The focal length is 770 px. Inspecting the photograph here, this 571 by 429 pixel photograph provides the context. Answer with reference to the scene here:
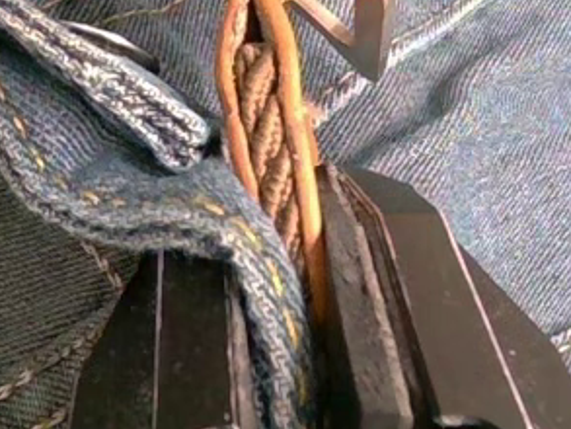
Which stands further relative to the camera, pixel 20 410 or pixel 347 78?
pixel 347 78

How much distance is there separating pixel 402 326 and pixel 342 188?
2.0cm

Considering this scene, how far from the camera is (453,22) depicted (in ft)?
0.502

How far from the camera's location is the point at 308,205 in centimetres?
7.5

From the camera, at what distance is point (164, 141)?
0.074 metres

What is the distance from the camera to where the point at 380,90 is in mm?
142

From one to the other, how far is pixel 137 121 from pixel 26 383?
0.152 ft

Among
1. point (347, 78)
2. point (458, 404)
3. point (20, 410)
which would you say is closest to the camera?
point (458, 404)

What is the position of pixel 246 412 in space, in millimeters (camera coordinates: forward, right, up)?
(61, -3, -15)

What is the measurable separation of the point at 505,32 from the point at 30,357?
0.373 ft

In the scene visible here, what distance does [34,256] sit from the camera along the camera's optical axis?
10.6 cm

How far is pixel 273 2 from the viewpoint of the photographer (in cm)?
7.7

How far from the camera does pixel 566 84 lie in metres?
0.160

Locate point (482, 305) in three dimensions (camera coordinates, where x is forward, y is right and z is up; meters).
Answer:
(0.069, 0.017, -0.008)

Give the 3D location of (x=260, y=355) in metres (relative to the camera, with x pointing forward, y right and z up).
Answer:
(0.065, -0.002, -0.012)

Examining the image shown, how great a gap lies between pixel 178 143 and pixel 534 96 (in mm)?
102

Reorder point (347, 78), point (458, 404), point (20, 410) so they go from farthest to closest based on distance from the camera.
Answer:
point (347, 78) > point (20, 410) > point (458, 404)

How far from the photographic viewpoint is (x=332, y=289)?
0.224 feet

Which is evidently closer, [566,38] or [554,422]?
[554,422]

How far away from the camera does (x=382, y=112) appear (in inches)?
5.55

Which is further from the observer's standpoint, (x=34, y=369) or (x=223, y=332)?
(x=34, y=369)

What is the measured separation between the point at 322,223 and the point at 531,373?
0.023 m
